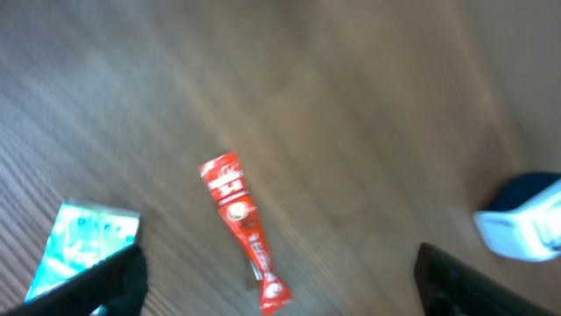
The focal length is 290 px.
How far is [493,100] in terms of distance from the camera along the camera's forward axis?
1.394 feet

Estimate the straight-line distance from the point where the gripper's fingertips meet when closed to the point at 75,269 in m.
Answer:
0.184

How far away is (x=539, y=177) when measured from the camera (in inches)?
15.41

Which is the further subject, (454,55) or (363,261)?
(454,55)

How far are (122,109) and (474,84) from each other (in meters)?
0.450

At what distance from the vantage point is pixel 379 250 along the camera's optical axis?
0.344 m

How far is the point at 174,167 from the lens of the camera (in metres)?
0.250

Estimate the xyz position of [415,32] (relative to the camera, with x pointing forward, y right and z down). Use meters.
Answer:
(0.359, 0.171, -0.161)

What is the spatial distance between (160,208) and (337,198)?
18.1 cm

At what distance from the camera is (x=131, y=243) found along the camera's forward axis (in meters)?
0.215

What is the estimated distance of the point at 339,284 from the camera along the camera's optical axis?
32.2cm

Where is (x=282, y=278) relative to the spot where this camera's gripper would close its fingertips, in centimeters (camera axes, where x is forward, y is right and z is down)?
(19.9, 0.2, 9.0)

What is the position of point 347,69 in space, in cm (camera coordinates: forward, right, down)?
(31.9, 7.4, -10.0)

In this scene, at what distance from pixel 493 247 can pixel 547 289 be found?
0.649 ft

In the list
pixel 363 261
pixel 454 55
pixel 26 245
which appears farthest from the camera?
pixel 454 55

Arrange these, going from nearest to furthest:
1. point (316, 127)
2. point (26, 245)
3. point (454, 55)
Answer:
point (26, 245)
point (316, 127)
point (454, 55)

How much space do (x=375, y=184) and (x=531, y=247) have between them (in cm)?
23.9

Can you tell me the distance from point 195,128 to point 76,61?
10.2 centimetres

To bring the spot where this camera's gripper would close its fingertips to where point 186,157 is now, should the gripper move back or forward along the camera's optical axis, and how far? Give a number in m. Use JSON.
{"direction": "forward", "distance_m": 0.158}

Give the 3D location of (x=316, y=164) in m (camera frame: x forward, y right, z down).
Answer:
(0.306, 0.038, 0.006)

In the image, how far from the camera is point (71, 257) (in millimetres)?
199

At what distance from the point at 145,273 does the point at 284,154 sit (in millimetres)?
207

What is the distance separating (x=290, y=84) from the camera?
29.2 centimetres

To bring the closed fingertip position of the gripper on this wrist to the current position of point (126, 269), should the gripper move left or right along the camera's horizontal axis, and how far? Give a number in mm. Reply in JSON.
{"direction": "left", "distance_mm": 45}

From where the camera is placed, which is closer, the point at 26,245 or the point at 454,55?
the point at 26,245

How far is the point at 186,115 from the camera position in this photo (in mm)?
253

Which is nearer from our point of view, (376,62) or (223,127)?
(223,127)
